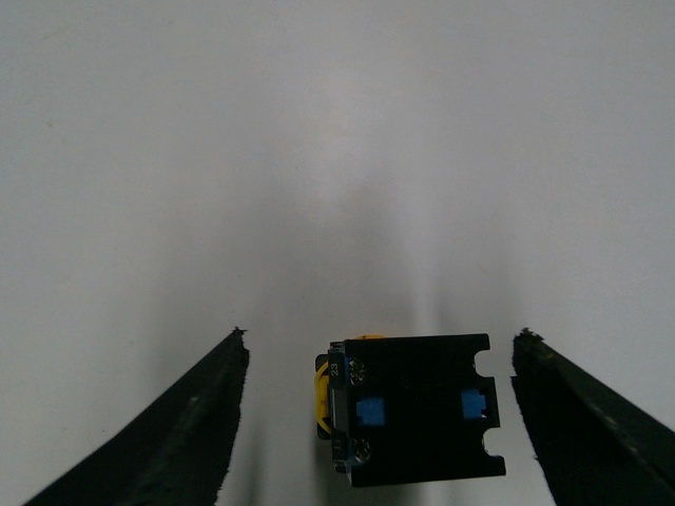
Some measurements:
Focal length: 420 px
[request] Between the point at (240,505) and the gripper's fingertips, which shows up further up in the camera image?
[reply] The gripper's fingertips.
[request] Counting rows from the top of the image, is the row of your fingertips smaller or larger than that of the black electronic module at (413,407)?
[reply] Smaller.
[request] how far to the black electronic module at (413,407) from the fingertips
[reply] Around 1.9 cm.
